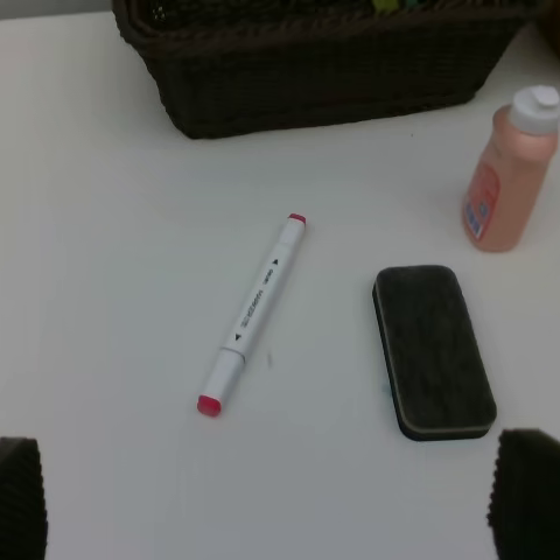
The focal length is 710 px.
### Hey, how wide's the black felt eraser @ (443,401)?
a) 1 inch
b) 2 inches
b

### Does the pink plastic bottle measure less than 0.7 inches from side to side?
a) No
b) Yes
a

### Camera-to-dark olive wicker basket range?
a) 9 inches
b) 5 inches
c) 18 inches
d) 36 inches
c

